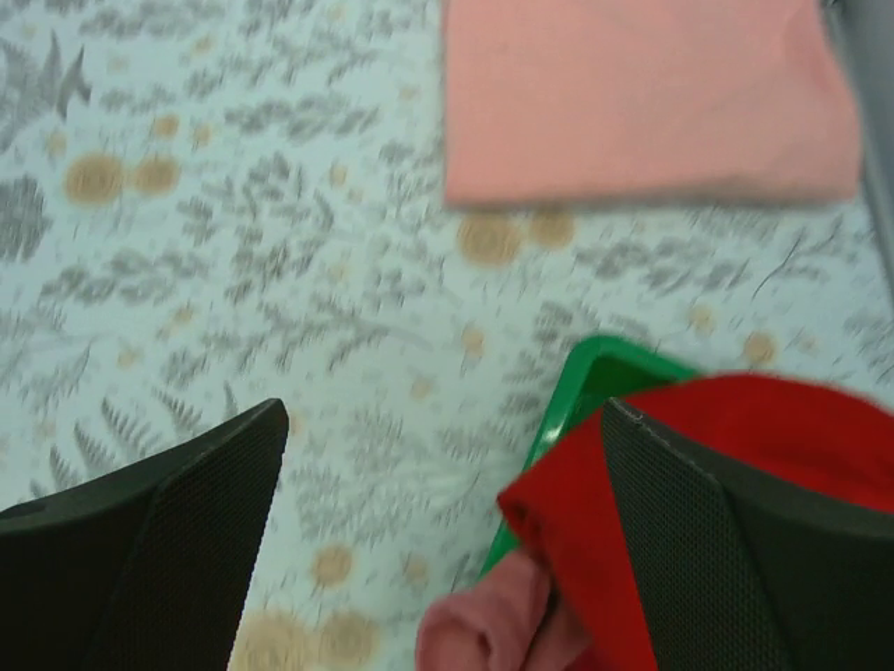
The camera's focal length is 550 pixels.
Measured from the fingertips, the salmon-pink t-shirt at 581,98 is 27 centimetres away.
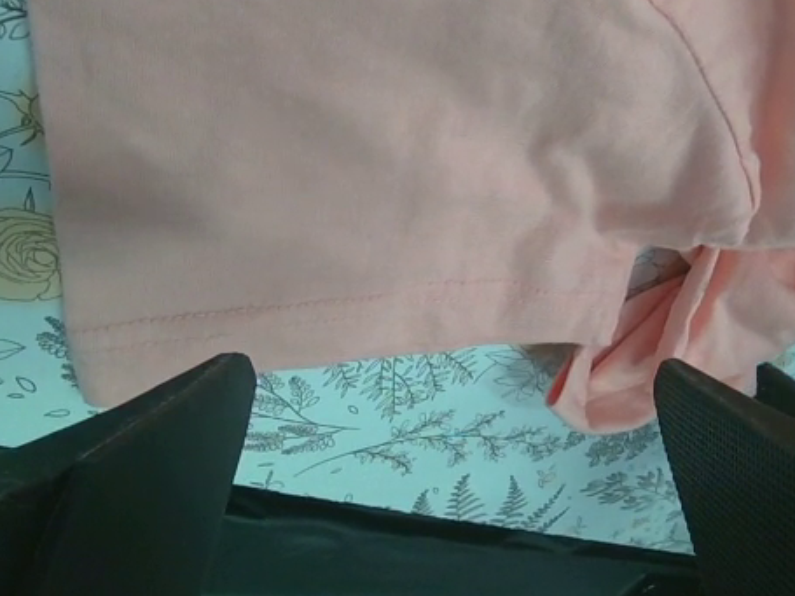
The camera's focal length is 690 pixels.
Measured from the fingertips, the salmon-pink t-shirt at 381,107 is 7 centimetres away.
